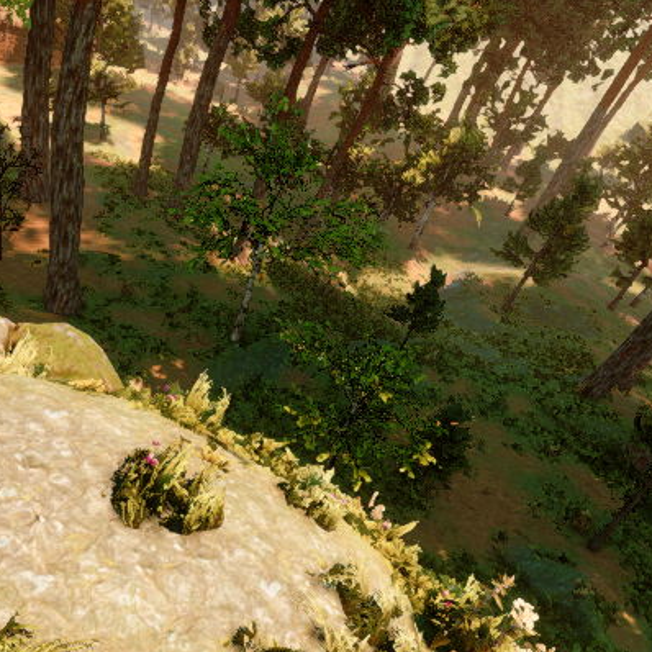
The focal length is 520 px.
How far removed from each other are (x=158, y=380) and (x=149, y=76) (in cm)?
5869

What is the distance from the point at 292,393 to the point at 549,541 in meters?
8.97

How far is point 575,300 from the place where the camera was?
37.2 m

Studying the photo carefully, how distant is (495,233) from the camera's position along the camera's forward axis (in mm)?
47658

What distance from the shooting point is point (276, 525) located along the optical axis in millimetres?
3540

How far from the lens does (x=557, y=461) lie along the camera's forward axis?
62.4 ft

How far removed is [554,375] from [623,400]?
9.20 feet

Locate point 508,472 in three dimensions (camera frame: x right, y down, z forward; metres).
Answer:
(6.01, 4.96, 17.78)

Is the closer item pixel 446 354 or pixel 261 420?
pixel 261 420

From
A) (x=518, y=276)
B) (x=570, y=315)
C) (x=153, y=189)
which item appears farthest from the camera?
(x=518, y=276)

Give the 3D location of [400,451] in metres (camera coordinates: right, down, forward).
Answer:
(1.66, 2.91, 12.03)

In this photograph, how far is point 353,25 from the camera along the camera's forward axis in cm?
2704

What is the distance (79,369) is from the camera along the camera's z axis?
749 centimetres

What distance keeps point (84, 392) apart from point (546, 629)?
509 inches

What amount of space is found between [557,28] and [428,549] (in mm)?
48010

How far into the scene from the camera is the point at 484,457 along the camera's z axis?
18.1 m

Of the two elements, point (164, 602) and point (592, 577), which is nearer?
point (164, 602)

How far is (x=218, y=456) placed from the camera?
12.5 ft

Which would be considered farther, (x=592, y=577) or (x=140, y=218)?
(x=140, y=218)

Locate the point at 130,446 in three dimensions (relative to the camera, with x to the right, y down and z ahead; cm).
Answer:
(-133, 82, 339)

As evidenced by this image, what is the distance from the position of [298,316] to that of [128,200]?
38.3ft

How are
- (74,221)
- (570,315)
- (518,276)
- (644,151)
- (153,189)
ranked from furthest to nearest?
(644,151)
(518,276)
(570,315)
(153,189)
(74,221)

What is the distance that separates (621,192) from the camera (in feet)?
171
